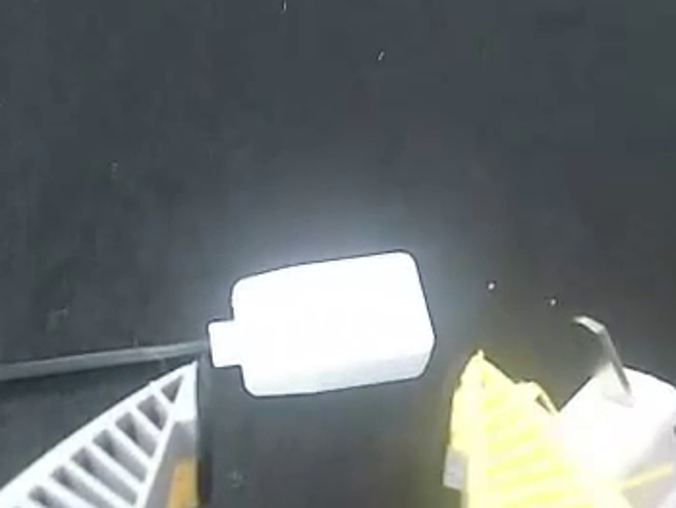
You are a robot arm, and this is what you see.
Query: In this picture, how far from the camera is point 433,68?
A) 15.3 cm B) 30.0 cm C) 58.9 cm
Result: B
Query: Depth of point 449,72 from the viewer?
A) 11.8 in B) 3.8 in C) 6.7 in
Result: A
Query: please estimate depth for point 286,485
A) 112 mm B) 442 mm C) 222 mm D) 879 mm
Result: C
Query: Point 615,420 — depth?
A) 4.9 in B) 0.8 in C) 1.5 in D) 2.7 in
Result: A
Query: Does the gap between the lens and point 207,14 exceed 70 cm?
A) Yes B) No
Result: B
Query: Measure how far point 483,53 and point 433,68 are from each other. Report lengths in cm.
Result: 2.0 cm
